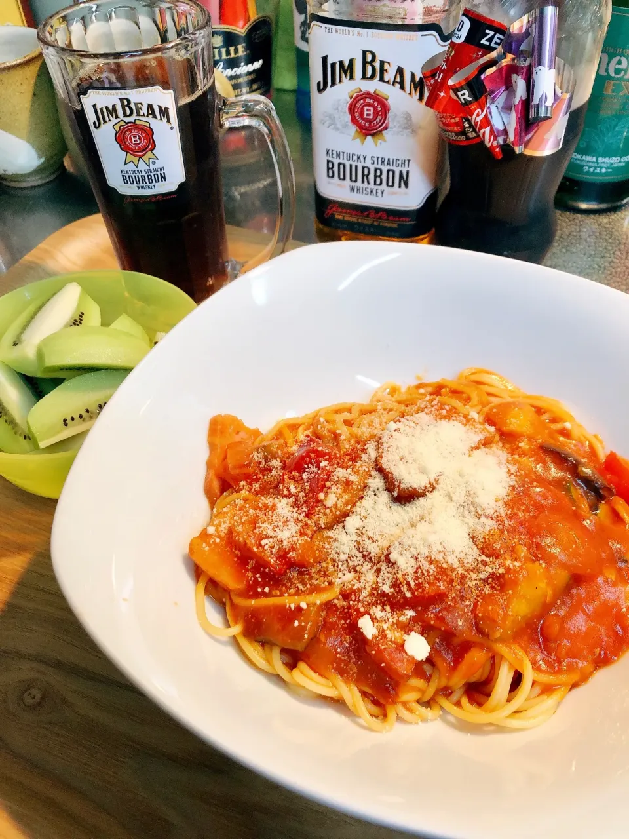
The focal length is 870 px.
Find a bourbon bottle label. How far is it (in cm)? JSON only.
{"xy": [373, 126], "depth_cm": 42.4}
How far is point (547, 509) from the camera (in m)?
0.331
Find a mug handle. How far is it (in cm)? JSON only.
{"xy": [282, 164], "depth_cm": 45.4}
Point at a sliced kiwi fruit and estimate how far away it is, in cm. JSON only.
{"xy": [89, 351], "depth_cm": 36.8}
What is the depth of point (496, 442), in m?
0.359
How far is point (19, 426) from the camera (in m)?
0.373
